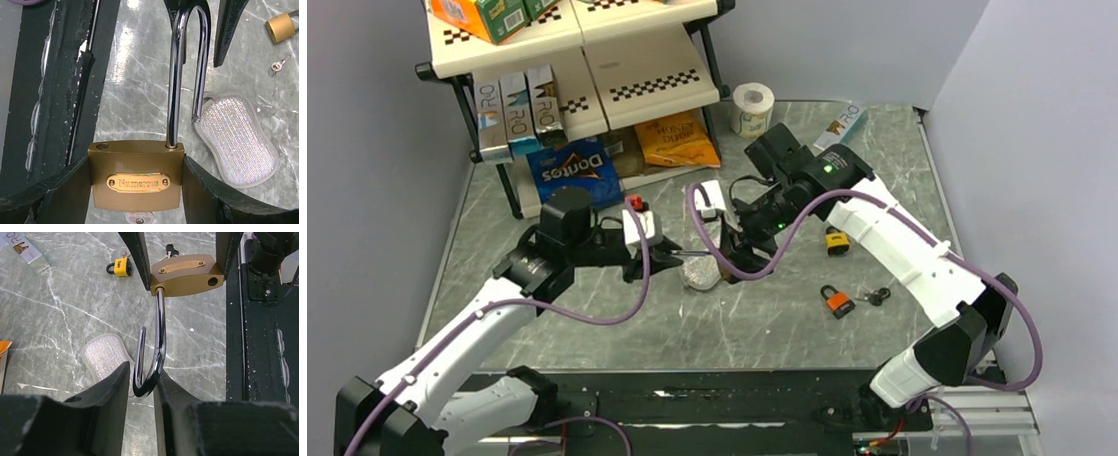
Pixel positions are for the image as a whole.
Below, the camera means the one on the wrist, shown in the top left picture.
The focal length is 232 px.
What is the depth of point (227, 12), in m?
0.12
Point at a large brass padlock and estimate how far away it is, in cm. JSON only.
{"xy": [136, 175], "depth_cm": 13.7}
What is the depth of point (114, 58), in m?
0.38
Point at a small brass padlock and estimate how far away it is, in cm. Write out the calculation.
Location: (284, 26)
Edges: (282, 13), (292, 35)
Size in pixels = sqrt((292 - 282)^2 + (35 - 13)^2) = 24 px
Real size: about 3.6 cm
Distance = focal length * real size / size in pixels = 232 * 3.6 / 24 = 34.8 cm
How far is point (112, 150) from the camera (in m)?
0.13
